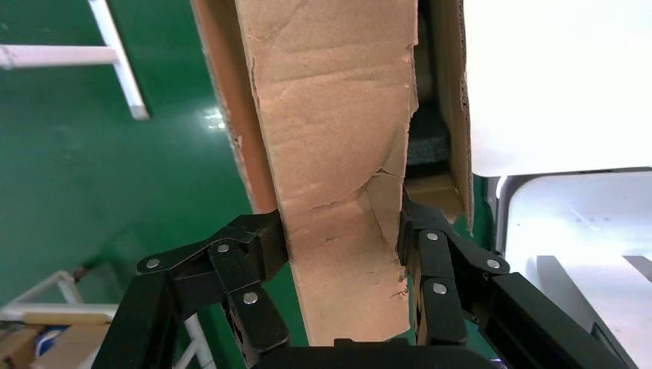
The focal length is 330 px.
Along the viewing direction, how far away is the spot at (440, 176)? The camera is 0.541 metres from the spot at (440, 176).
